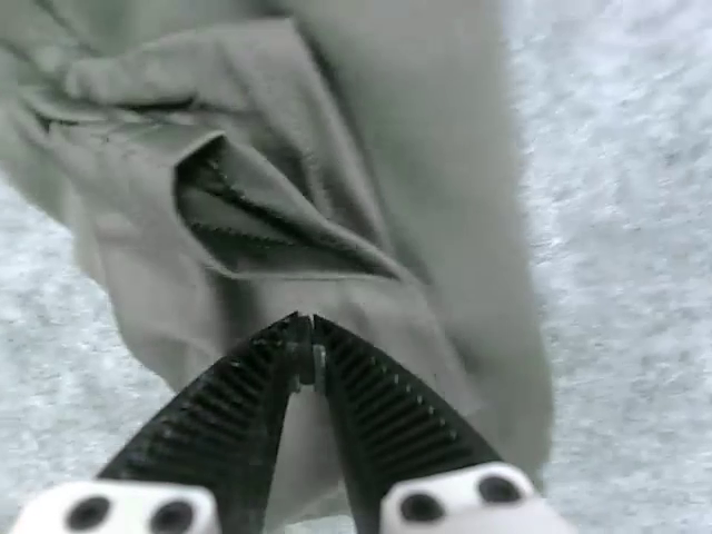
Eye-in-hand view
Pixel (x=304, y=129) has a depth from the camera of 12.3cm.
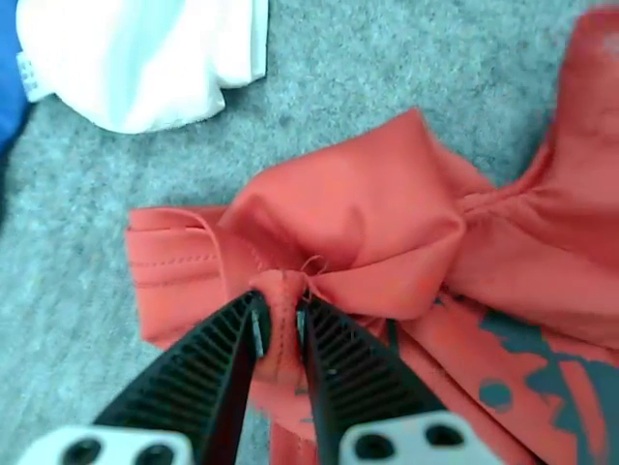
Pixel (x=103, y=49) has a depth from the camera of 12.6cm.
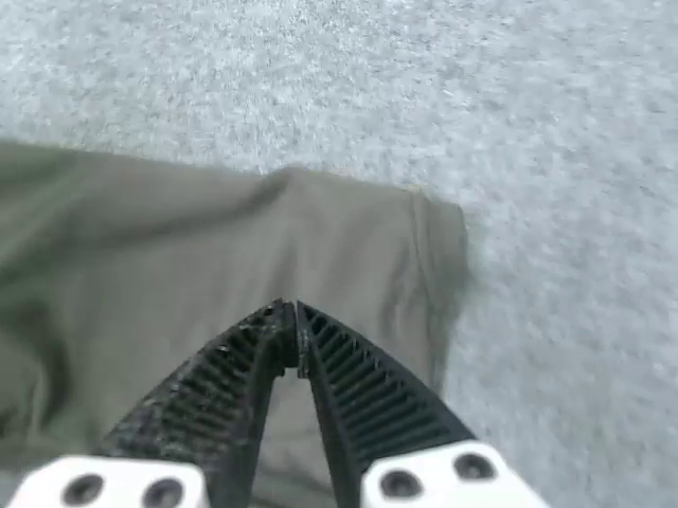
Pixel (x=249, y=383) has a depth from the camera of 10.0cm.
